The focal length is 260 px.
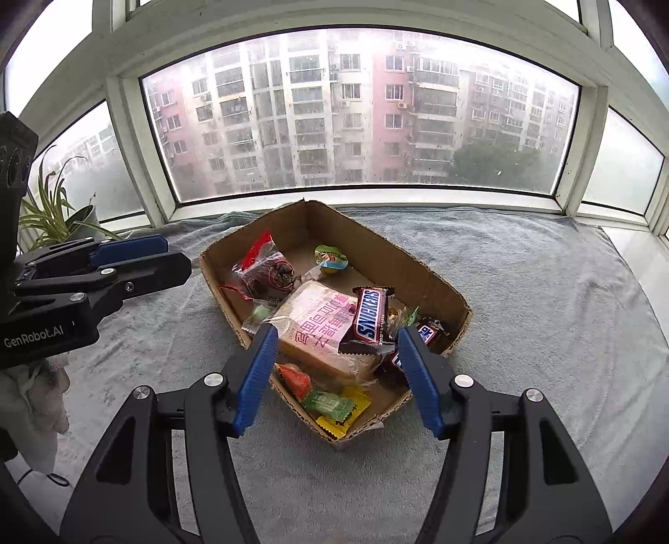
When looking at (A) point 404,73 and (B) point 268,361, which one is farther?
(A) point 404,73

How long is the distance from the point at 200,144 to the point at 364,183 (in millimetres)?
302

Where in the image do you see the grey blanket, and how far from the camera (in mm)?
[544, 314], 248 mm

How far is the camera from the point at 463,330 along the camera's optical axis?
18.4 centimetres

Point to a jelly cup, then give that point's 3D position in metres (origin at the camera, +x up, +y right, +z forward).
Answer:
(331, 258), at (0.007, -0.005, 0.303)

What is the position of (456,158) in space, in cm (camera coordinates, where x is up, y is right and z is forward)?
(18.8, 21.4, 39.6)

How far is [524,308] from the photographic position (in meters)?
0.259

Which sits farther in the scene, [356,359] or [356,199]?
[356,199]

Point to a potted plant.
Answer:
(54, 213)

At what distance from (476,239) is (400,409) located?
28.0cm

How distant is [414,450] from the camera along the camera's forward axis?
0.168m

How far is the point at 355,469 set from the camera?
0.161 m

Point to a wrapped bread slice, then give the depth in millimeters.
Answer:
[318, 318], 221 millimeters

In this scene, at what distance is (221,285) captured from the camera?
0.959 feet

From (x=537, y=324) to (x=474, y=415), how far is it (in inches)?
11.01

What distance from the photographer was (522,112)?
1.029 ft

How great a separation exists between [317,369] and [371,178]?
0.335m

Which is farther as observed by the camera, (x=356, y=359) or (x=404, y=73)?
(x=404, y=73)

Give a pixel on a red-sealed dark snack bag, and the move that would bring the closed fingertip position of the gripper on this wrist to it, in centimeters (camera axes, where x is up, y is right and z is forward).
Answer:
[268, 272], offset (2.9, -7.1, 13.1)

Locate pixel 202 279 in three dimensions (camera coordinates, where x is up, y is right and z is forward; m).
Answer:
(-0.021, -0.187, 0.326)

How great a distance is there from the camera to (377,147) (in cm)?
39.2

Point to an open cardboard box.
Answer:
(435,272)

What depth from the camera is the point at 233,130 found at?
36.3 centimetres
